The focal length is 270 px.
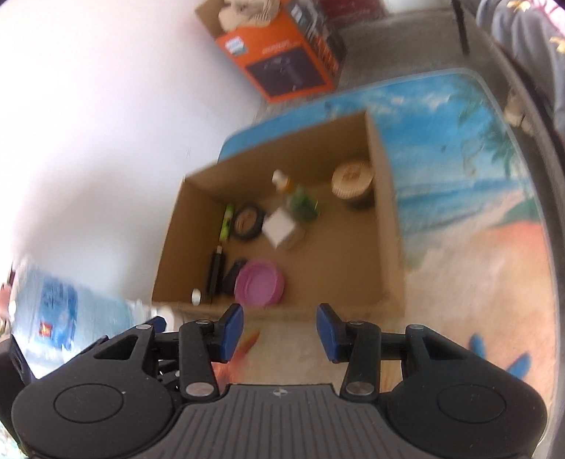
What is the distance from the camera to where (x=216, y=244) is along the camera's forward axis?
1.490ft

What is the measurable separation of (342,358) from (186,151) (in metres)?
1.141

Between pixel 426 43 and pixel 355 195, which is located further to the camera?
pixel 426 43

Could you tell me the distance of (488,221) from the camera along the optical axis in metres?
0.251

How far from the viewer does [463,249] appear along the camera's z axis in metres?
0.257

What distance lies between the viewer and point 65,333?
0.437m

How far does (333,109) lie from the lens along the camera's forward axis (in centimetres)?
47.0

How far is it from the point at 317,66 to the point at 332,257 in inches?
43.98

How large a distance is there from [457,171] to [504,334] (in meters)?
0.206

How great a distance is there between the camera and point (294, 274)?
359 millimetres

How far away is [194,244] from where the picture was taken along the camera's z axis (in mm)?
413

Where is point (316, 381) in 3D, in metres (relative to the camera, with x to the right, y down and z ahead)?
(0.039, 0.174, 0.279)

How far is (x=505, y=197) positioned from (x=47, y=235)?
3.419 ft

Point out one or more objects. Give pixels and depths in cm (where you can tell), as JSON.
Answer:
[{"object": "black tape roll", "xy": [248, 221], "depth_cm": 44.8}, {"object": "orange carton", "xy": [283, 64], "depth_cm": 115.2}, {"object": "cardboard box", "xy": [387, 229]}, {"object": "beach-print counter", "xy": [466, 200], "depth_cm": 27.6}, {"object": "green dropper bottle", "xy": [301, 202], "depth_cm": 34.8}, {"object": "pink dish", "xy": [259, 283], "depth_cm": 37.4}]

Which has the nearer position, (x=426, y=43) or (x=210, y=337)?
(x=210, y=337)

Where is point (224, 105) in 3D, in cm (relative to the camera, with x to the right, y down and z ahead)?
(-28.8, -62.2, 125.3)

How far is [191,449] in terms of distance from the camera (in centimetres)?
3.5

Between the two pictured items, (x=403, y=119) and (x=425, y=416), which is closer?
(x=425, y=416)
